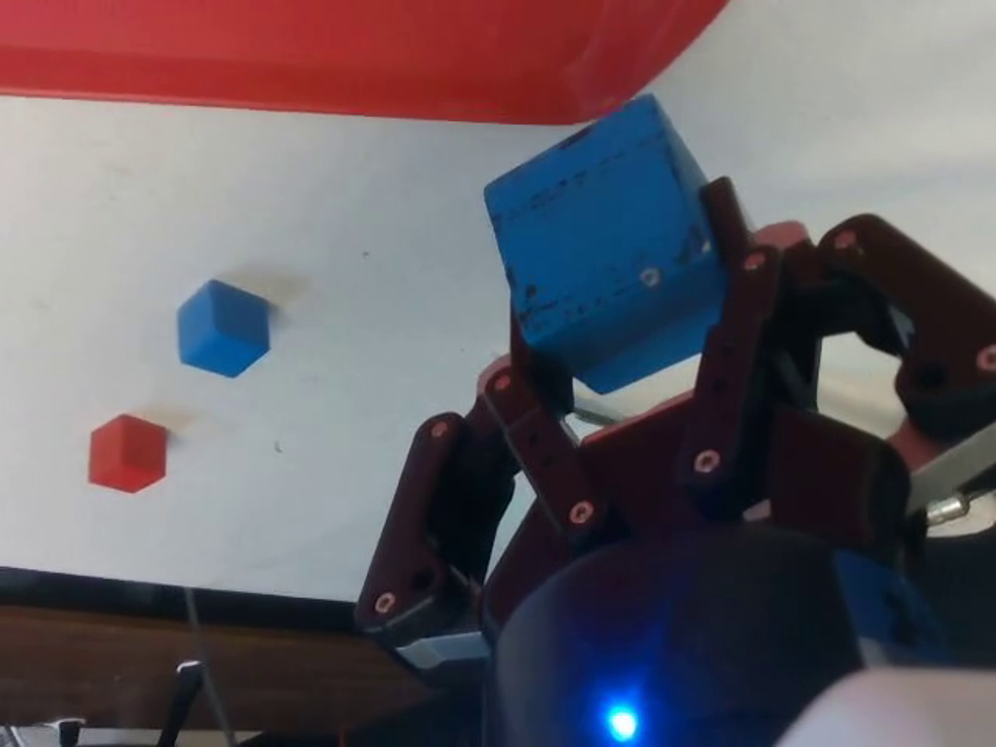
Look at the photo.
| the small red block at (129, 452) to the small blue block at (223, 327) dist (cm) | 13.1 |
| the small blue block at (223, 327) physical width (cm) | 4.6 |
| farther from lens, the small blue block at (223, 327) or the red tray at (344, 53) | small blue block |
